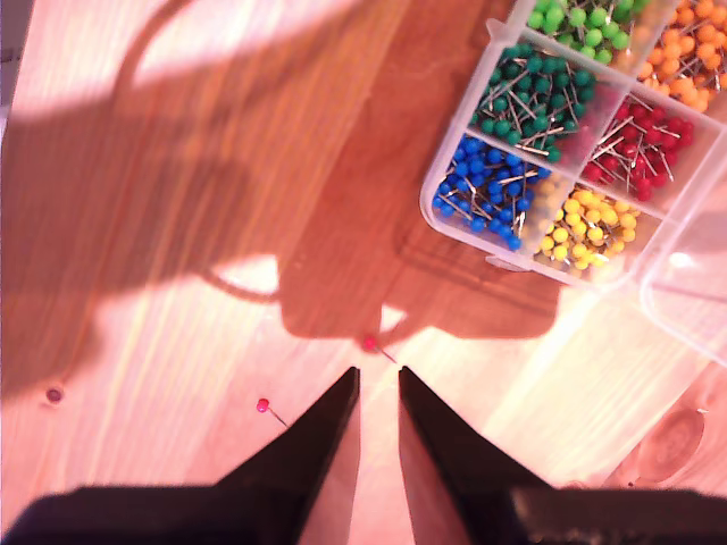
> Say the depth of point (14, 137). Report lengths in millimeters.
143
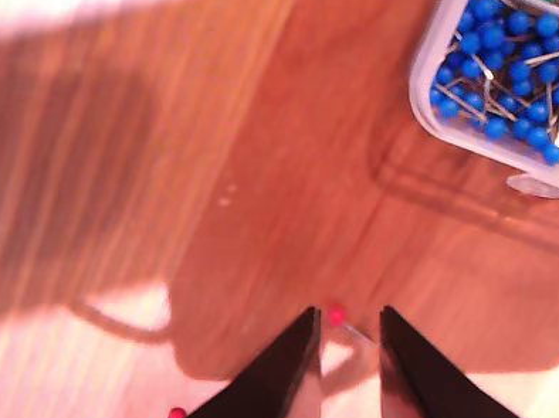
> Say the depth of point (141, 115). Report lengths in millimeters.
126
